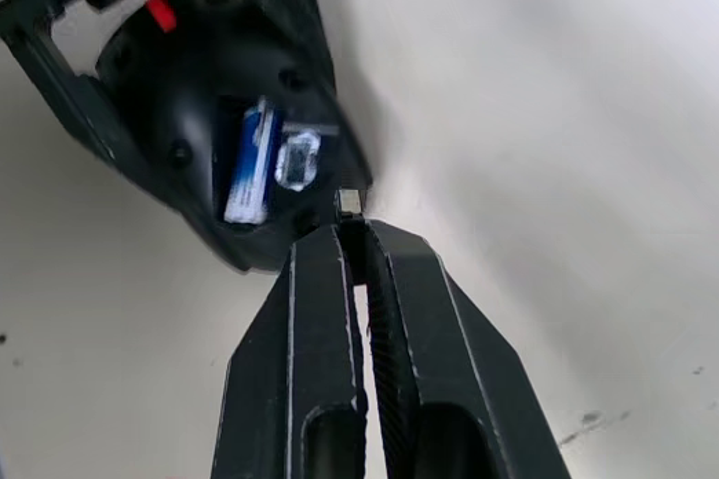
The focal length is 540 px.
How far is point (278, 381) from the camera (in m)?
0.06
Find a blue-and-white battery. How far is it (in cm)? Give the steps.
Pixel: (247, 201)
Opposite edges: (243, 222), (268, 102)
Span in pixels = sqrt((268 - 243)**2 + (222 - 102)**2) = 123 px
Real span ~ 3.7 cm
Depth = focal length * real span / span in pixels = 540 * 3.7 / 123 = 16.2 cm
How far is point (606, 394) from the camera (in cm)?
15.4
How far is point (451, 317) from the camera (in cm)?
6.7
